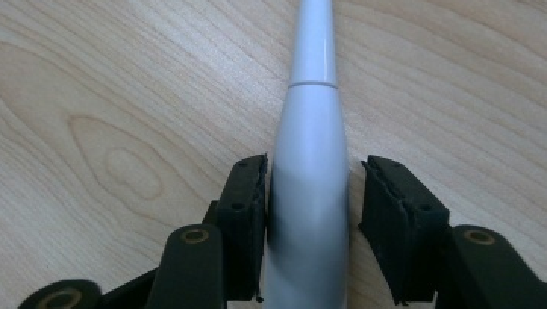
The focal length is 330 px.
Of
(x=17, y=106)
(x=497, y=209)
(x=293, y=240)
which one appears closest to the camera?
(x=293, y=240)

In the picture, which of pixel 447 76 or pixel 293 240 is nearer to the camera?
pixel 293 240

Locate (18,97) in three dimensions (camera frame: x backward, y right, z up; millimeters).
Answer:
(-128, -96, 21)

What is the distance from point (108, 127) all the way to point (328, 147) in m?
0.09

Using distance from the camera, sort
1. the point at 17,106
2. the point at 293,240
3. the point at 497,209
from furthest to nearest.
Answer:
the point at 17,106 > the point at 497,209 > the point at 293,240

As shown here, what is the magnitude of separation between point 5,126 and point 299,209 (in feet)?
0.39

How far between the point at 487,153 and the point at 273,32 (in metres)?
0.09

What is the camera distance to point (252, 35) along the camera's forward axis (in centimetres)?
12.1

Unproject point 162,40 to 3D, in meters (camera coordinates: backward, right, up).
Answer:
(-0.124, -0.041, 0.042)

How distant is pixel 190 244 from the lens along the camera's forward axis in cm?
6.5

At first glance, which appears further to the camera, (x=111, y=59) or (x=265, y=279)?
(x=111, y=59)

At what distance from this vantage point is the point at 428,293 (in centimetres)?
7.3

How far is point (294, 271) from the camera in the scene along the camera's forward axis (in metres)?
0.08

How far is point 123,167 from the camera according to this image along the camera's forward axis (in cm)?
12.1

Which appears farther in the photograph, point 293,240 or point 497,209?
point 497,209

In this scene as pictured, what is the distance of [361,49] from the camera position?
0.381 feet

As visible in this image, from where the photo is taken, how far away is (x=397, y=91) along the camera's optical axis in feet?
0.37

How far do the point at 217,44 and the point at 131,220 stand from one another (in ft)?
0.23

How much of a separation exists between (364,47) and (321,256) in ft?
0.25

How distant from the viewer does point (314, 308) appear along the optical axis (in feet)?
0.26

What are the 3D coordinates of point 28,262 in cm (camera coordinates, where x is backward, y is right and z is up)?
(-12.0, -8.8, -3.9)

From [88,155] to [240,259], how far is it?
82 millimetres

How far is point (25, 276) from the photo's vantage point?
0.12 metres
